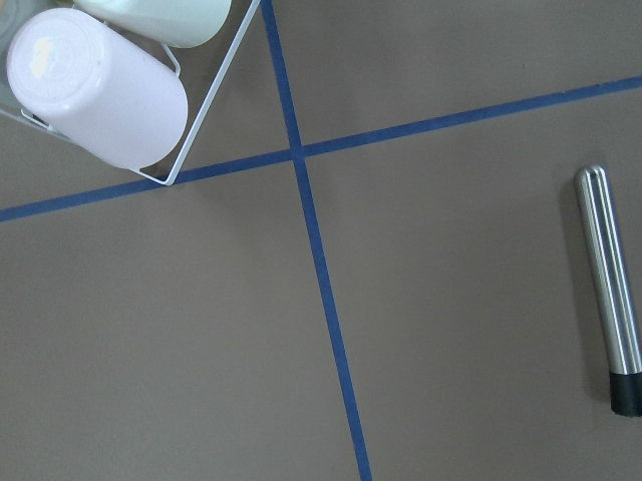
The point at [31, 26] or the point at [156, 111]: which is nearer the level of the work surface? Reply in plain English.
It's the point at [156, 111].
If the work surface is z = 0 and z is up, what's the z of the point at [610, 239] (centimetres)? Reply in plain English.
Its height is 1.6 centimetres.
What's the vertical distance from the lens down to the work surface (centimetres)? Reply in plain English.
The camera is at 39.8 centimetres.
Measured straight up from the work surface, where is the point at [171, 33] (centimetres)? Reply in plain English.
It's 10.7 centimetres up.
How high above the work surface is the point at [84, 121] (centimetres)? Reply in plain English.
It's 15.1 centimetres up.
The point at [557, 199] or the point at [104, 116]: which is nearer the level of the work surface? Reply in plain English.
It's the point at [557, 199].
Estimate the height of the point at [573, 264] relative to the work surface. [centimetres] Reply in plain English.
Its height is 0.0 centimetres.
